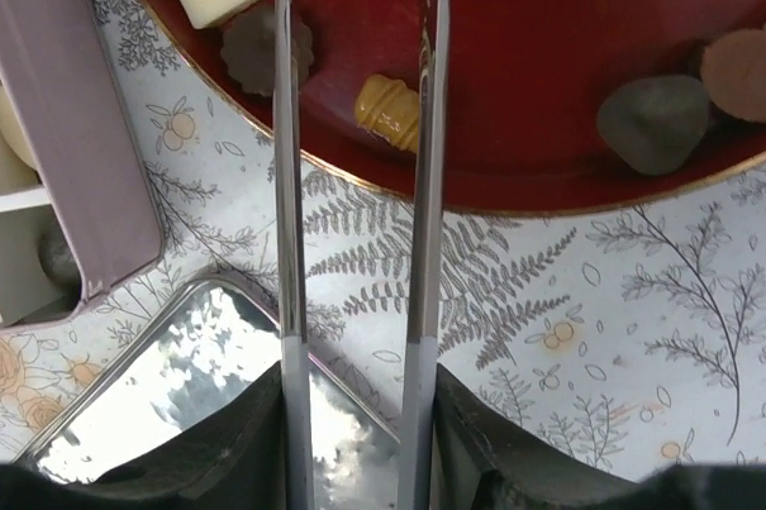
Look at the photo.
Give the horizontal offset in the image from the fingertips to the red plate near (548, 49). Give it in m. 0.065 meters to the right to line up with the red plate near (548, 49).
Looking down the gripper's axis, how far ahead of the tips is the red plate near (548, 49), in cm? Around 10.7 centimeters forward.
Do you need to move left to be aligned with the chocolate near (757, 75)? No
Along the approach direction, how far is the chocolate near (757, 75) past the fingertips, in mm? Something like 82 millimeters.
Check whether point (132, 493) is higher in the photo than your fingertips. No.
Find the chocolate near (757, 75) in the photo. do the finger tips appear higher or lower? In the photo, the finger tips appear lower than the chocolate near (757, 75).
